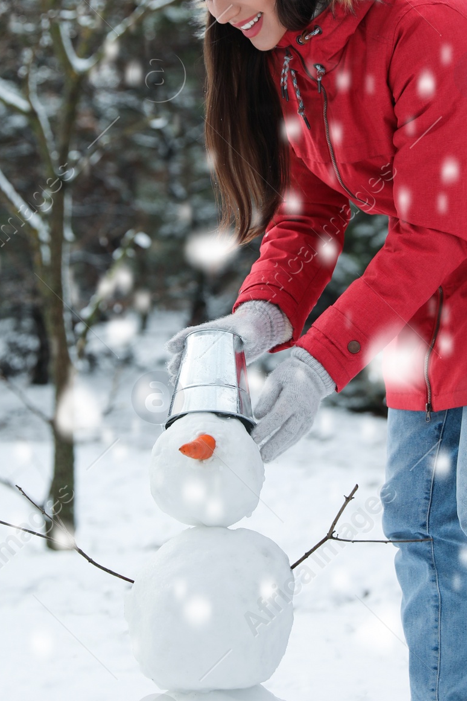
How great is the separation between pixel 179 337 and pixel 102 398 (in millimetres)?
9190

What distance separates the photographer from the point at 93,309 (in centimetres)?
506

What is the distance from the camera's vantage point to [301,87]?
6.66 ft

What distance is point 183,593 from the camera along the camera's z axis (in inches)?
72.5

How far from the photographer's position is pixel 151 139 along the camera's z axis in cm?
1048

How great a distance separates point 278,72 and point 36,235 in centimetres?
311

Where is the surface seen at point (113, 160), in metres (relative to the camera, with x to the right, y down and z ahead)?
(-1.29, -2.02, 10.54)

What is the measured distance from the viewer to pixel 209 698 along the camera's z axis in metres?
1.89

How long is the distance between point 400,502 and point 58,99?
29.6 feet

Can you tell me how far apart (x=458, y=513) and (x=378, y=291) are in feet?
1.75

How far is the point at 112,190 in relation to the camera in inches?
416

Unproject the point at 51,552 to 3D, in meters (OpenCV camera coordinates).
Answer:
(-0.92, 1.02, 5.33)

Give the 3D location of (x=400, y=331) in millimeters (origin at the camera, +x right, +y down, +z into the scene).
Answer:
(337, -39, 1991)

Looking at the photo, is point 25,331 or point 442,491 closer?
point 442,491

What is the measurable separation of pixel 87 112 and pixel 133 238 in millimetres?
5231

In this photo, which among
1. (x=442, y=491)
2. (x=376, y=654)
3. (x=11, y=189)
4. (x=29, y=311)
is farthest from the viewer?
(x=29, y=311)

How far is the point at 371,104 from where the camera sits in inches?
74.5

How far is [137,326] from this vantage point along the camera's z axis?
556 inches

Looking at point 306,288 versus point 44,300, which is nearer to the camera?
point 306,288

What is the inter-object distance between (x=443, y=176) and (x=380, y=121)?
223 mm

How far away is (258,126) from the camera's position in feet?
7.56

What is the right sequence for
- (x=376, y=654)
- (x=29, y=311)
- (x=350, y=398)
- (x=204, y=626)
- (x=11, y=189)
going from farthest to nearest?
(x=29, y=311)
(x=350, y=398)
(x=11, y=189)
(x=376, y=654)
(x=204, y=626)

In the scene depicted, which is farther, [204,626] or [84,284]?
[84,284]
